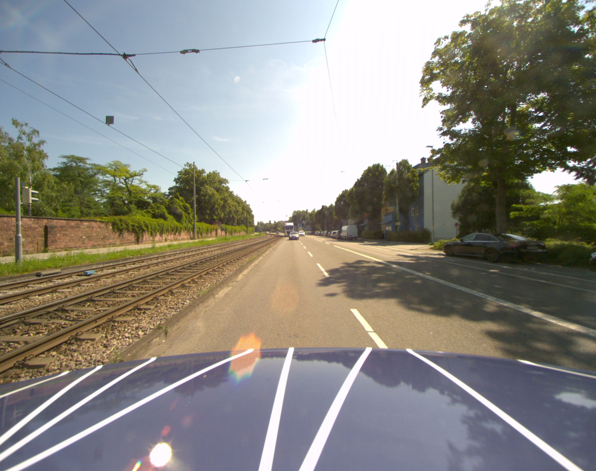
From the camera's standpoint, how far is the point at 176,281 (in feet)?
25.4

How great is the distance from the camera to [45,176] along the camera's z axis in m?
24.7

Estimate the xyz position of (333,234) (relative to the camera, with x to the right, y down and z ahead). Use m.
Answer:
(8.40, -0.28, 55.59)

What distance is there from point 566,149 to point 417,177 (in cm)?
1835

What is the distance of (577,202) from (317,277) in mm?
17396

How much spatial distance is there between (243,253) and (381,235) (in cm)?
2842

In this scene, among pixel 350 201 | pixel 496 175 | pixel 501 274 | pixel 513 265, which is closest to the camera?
pixel 501 274

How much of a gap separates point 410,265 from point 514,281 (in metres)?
3.50

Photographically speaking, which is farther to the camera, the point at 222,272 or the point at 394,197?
the point at 394,197

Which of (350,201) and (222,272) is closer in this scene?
(222,272)

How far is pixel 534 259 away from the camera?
10456mm

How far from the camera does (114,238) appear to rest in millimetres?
18249

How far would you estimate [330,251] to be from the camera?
17522 mm

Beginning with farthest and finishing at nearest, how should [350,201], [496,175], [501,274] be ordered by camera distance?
[350,201] > [496,175] > [501,274]

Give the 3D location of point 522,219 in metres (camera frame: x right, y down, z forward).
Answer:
(17.27, -1.26, 18.16)

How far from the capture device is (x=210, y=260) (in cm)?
1286

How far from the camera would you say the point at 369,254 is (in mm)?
15362

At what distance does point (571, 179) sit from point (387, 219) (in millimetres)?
19100

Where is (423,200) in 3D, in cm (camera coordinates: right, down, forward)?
(1706, -481, 3170)

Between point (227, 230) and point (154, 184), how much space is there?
19754mm

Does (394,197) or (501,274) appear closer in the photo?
(501,274)

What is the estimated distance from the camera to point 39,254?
500 inches

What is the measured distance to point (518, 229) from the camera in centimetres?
1721
